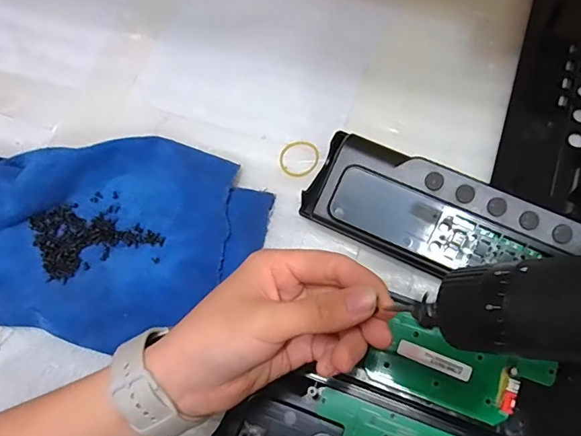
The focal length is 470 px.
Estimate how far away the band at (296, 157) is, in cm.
36.0
